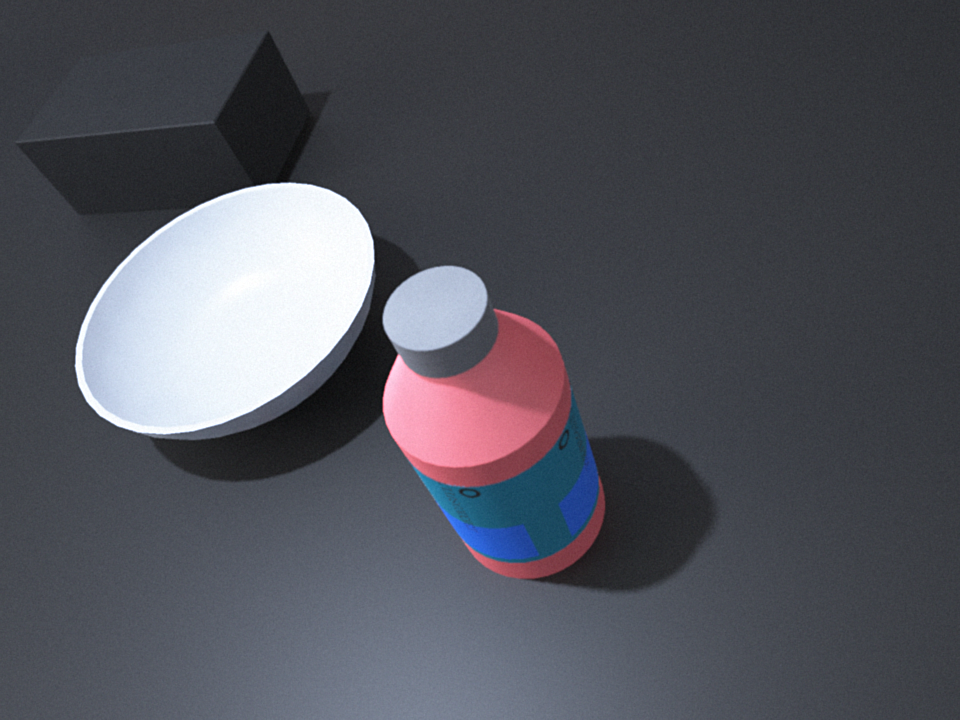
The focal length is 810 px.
What depth does the camera see the spot at <101, 159> at? Measure in mm. Format: JSON
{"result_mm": 481}

Can you see whether the bowl at <229, 313> or the bottle at <491, 425> is farther from the camera? Format: JSON
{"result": "bowl"}

Say the depth of the spot at <322, 195>. Measure in mm. Format: JSON
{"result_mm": 403}

What is the distance between the camera and the spot at <53, 399>? Measure in mm. Format: JSON
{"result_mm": 430}

Of the spot at <128, 503> and the spot at <813, 531>, which has the smaller depth? Format: JSON
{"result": "spot at <813, 531>"}

Say whether the spot at <949, 657> sits closer to the lens than the spot at <307, 217> does. Format: JSON
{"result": true}

